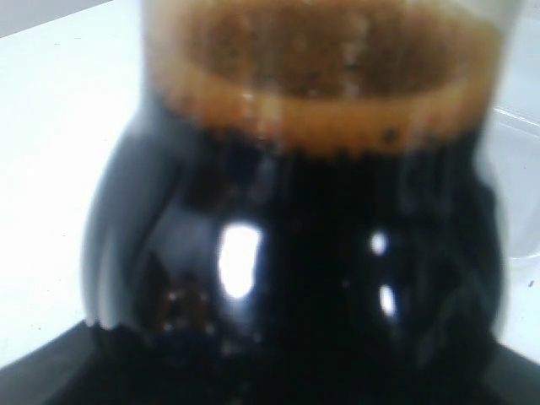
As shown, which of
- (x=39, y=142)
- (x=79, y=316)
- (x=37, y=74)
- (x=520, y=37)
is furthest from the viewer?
(x=520, y=37)

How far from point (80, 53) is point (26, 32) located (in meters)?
0.10

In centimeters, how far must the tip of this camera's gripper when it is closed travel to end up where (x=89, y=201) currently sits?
23.5

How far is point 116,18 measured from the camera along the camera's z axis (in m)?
0.57

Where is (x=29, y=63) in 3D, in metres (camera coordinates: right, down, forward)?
(-0.264, -0.133, 0.465)

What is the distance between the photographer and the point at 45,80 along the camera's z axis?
440mm

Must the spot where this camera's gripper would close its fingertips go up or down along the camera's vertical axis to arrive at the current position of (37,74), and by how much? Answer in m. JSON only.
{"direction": "up", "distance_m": 0.148}

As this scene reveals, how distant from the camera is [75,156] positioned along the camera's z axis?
35.0 centimetres

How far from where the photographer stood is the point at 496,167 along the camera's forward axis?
0.34m

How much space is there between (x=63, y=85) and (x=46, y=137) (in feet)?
0.30

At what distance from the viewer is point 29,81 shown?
437 mm

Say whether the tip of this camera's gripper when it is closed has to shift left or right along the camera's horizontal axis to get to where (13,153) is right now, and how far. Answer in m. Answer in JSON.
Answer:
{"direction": "left", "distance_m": 0.214}

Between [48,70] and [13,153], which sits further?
[48,70]

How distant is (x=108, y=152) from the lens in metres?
0.35

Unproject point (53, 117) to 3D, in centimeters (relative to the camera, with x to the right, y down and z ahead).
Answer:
(-20.1, -6.2, 39.2)

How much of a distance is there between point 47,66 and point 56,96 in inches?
2.68

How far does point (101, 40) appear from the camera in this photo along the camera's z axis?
1.695 ft

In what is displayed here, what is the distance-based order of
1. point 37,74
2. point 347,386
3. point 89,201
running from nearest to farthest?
point 347,386 → point 89,201 → point 37,74

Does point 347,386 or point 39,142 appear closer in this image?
point 347,386

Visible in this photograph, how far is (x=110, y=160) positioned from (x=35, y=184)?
2.22 inches

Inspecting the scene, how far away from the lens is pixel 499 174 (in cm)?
33.4

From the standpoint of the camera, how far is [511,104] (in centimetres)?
40.7

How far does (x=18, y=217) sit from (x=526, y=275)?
0.34m

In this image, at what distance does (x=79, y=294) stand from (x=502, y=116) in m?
0.39

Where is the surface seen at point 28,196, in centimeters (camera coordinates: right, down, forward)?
(-17.9, 0.9, 31.3)

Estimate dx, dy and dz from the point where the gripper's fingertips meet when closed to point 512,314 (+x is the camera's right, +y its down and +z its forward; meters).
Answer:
(0.136, 0.042, 0.117)

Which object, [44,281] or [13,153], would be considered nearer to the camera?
[44,281]
